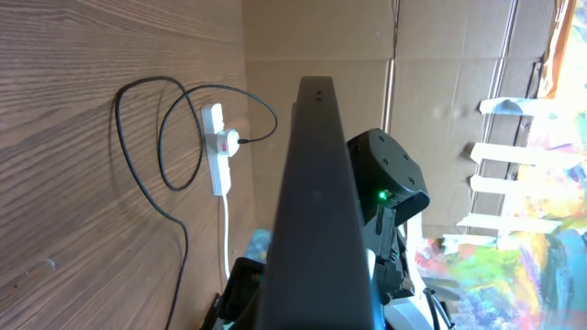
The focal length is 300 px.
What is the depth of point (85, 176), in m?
0.318
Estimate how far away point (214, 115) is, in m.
0.617
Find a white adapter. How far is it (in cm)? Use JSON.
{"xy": [221, 138], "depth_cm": 61.8}
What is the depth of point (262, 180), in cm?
103.5
